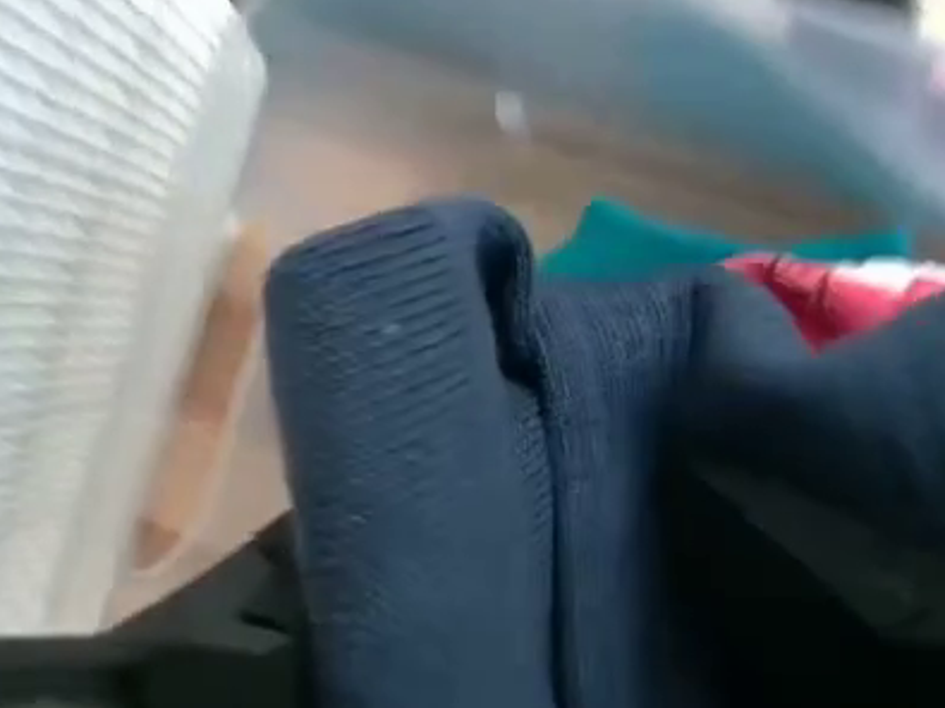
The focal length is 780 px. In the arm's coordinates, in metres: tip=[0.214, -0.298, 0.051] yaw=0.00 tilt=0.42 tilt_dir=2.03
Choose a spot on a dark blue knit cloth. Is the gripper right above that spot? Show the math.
Dark blue knit cloth: at (484, 450)
Spot straight below the gripper: (548, 460)
Offset right in the picture ≈ -0.002 m
Offset up in the picture ≈ 0.007 m
Picture right, in the arm's axes = (cos(yaw), sin(yaw)) = (cos(0.00), sin(0.00)) = (1.000, 0.000)
Picture up, in the arm's axes = (-sin(yaw), cos(yaw)) = (0.000, 1.000)
Move = offset right × picture right + offset up × picture up = -0.002 × (1.000, 0.000) + 0.007 × (0.000, 1.000) = (-0.002, 0.007) m
Target = tip + move = (0.214, -0.298) + (-0.002, 0.007) = (0.212, -0.291) m
Distance to move = √((-0.002)² + 0.007²) = 0.007 m
Lined up (within 0.02 m)? 0.007 < 0.02, so yes
